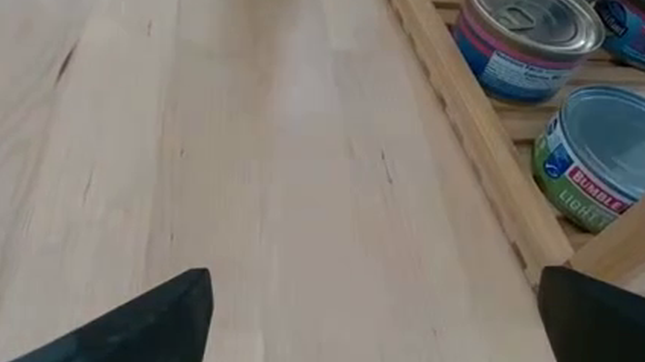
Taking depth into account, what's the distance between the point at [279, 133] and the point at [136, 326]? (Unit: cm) 19.4 cm
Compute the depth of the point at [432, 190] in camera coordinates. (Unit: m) 0.261 m
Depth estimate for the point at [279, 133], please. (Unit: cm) 26.4 cm
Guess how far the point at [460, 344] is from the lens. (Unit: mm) 207 mm
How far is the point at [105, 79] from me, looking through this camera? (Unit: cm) 26.1 cm
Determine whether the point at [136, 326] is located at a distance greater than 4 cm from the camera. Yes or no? Yes
